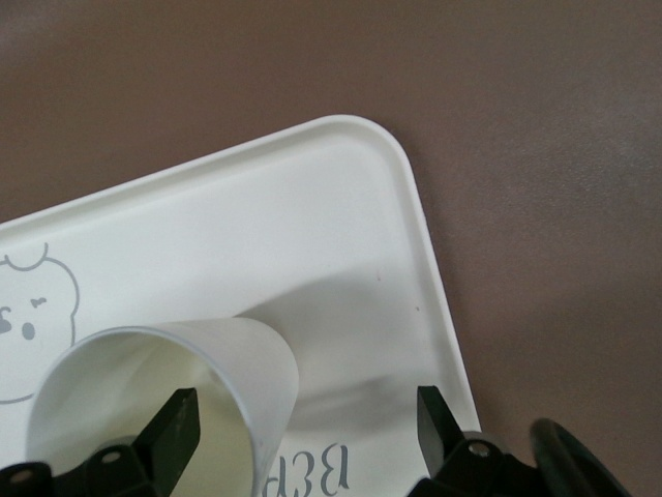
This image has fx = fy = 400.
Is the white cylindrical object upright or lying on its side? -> Lying on its side
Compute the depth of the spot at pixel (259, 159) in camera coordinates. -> About 7.6 inches from the camera.
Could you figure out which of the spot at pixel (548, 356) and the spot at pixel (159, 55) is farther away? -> My answer is the spot at pixel (159, 55).
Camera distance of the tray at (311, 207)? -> It's roughly 7.5 inches from the lens.
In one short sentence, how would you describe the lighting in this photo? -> The lighting is soft and somewhat dim, with gentle shadows.
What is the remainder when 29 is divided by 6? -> The remainder is 5
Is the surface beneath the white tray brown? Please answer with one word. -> Yes
